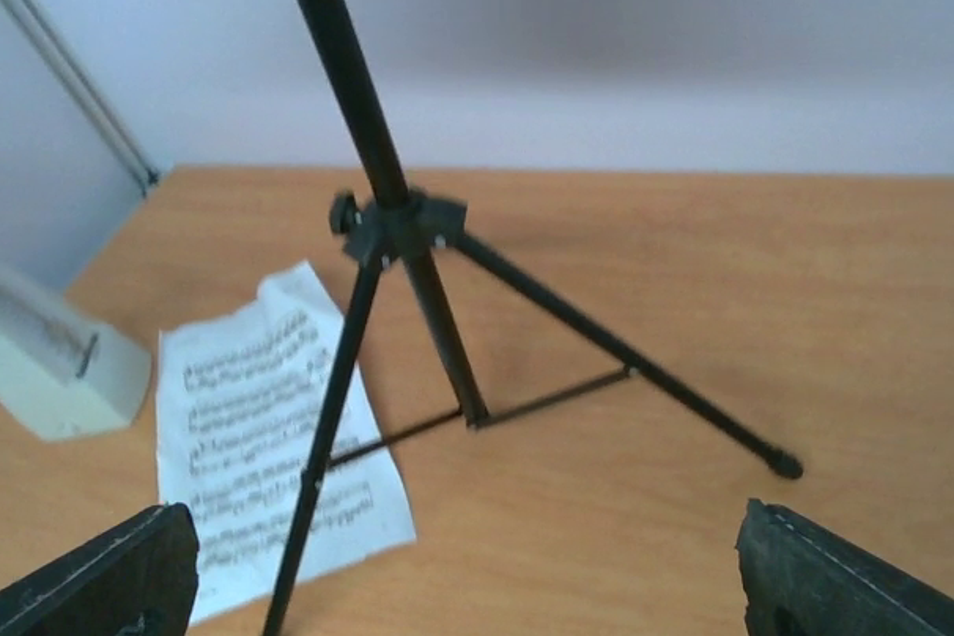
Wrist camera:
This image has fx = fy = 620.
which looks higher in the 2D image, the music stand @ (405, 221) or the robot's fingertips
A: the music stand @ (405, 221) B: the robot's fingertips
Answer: A
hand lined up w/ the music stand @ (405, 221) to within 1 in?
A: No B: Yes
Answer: A
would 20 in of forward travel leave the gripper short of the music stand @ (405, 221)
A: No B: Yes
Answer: A
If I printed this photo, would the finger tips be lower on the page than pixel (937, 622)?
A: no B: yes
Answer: A
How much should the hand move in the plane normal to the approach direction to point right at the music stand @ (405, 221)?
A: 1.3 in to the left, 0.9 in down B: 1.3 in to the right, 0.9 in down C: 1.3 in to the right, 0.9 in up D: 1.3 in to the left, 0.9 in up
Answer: A
